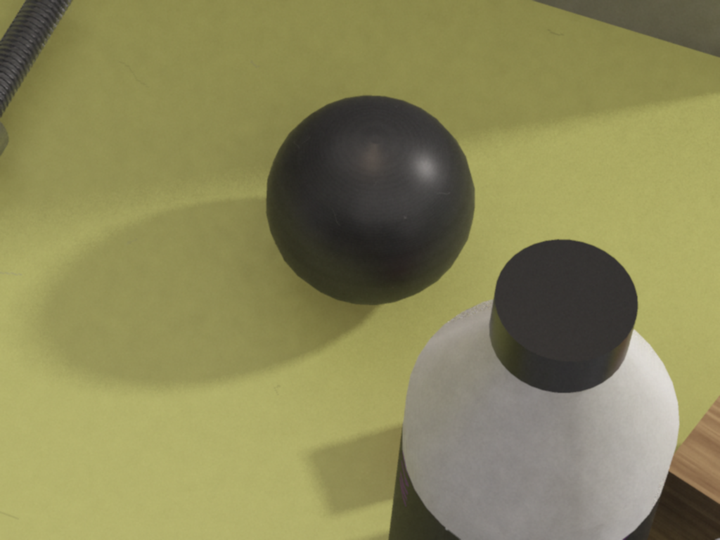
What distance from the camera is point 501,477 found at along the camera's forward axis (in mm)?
551

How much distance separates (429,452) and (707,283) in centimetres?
18.1

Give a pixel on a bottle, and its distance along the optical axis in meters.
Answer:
(538, 410), 0.541 meters

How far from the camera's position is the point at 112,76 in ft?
2.453

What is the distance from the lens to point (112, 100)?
74.3 cm

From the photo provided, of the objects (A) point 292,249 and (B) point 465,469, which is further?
(A) point 292,249

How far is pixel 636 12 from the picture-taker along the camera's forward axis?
758 mm

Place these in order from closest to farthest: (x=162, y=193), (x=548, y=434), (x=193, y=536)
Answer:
(x=548, y=434), (x=193, y=536), (x=162, y=193)

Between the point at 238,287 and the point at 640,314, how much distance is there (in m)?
0.112

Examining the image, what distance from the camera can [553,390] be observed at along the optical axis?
0.535 m

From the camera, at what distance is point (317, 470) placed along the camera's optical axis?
0.681m

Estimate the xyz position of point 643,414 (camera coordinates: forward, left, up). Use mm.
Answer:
(555, -61, -31)

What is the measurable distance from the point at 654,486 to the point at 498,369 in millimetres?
48

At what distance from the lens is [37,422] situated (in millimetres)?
685

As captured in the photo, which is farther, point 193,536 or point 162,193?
point 162,193

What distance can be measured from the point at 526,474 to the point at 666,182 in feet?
0.678

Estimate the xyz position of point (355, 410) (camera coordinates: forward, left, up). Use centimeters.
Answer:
(69.1, 0.1, -3.8)

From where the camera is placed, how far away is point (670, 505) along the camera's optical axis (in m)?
0.648
